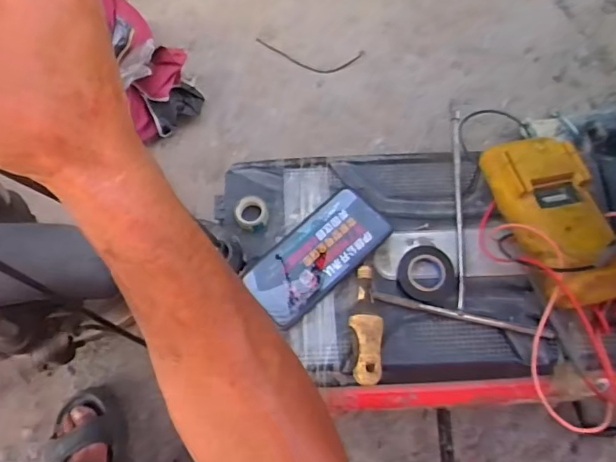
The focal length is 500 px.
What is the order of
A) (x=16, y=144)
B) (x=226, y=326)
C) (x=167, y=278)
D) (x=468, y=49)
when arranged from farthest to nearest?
(x=468, y=49), (x=226, y=326), (x=167, y=278), (x=16, y=144)

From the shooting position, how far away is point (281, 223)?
56.3 centimetres

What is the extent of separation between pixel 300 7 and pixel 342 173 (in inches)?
29.69

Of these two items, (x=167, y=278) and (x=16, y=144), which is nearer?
(x=16, y=144)

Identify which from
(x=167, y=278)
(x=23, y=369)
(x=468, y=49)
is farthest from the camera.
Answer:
(x=468, y=49)

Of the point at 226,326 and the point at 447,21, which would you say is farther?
the point at 447,21

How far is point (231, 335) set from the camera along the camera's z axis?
0.825ft

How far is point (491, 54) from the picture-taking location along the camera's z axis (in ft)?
3.606

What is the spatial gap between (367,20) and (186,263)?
105.5 centimetres

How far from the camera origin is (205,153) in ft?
3.444

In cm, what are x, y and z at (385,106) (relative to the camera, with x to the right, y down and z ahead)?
(16.1, -25.9, 103.5)

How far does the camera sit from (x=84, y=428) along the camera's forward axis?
80.7 cm

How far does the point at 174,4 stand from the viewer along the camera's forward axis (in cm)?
121.0

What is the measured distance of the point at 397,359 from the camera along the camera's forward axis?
0.528 metres

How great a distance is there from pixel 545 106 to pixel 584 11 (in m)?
0.305

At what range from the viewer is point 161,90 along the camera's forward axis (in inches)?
38.77

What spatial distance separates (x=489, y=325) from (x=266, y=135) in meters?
0.669

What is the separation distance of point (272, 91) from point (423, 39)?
1.223 ft

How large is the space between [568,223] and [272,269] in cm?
30.3

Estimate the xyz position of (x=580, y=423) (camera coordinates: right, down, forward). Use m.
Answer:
(0.424, 0.300, 0.775)

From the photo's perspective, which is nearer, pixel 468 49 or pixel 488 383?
pixel 488 383

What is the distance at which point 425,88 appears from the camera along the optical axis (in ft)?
3.504

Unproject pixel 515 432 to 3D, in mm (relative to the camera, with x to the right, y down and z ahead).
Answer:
(329, 320, 792)
